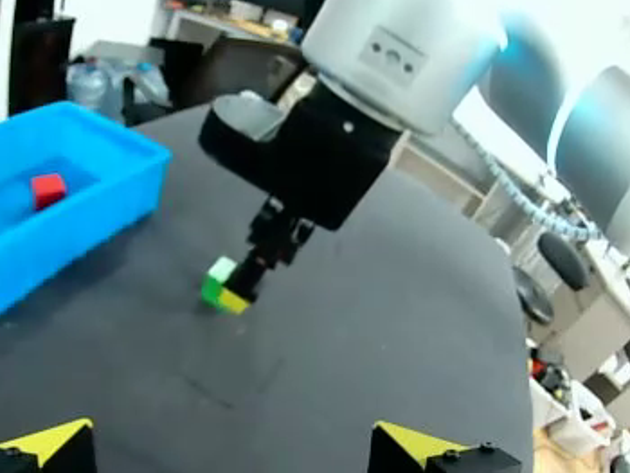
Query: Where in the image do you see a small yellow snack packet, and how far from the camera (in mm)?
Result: No small yellow snack packet in view, so I can't say.
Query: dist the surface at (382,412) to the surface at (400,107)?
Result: 249 mm
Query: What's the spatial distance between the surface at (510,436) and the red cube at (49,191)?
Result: 551 mm
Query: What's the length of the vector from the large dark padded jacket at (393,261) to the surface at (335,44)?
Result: I'd need a view that shows the large dark padded jacket, and this one doesn't.
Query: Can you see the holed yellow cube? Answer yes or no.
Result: no
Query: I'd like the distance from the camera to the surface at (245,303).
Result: 269 mm
